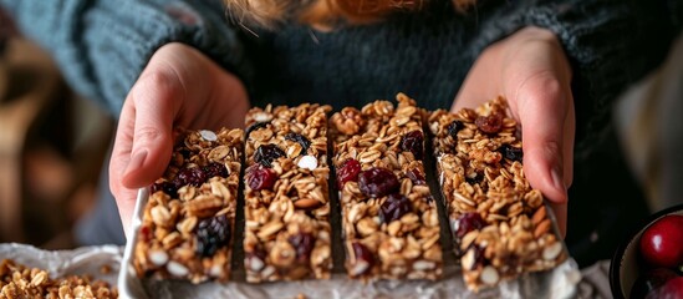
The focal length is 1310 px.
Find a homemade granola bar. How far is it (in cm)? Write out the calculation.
Position in the image: (492, 197)
Endpoints: (462, 110), (516, 274)
Size in pixels = √((516 - 462)² + (274 - 110)²) = 173 px
Actual size ≈ 6.4 cm
Depth = focal length × actual size / size in pixels = 1310 × 6.4 / 173 = 48.5 cm
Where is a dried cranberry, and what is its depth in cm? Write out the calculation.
Position in the image: (377, 182)
Endpoints: (358, 181), (399, 183)
Size in pixels = √((399 - 358)² + (183 - 181)²) = 41 px
Actual size ≈ 1.5 cm
Depth = focal length × actual size / size in pixels = 1310 × 1.5 / 41 = 47.9 cm
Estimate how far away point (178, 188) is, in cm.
49.0
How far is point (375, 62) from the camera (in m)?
0.620
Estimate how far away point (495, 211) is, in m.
0.476
